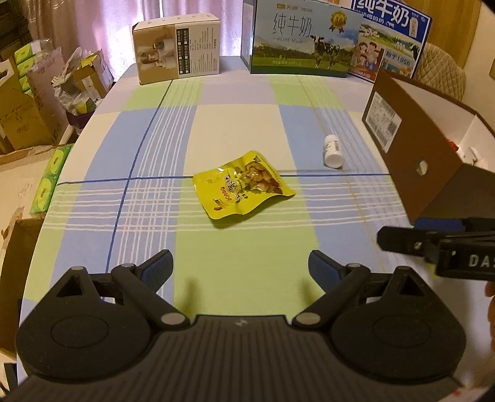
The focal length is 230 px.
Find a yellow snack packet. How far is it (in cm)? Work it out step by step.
Position in the image: (236, 187)
Endpoints: (200, 201), (276, 171)
Size in the image = sqrt((276 - 200)^2 + (201 - 171)^2) = 82 px
Actual size: about 10.1 cm
Distance from the camera = focal length * actual size / size in the image = 230 * 10.1 / 82 = 28.3 cm
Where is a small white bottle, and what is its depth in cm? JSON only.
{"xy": [332, 151], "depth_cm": 28.8}
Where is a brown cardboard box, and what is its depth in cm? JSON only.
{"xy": [93, 77], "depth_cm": 71.5}
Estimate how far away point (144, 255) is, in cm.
21.3
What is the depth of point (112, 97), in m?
0.404
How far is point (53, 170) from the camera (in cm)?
51.4
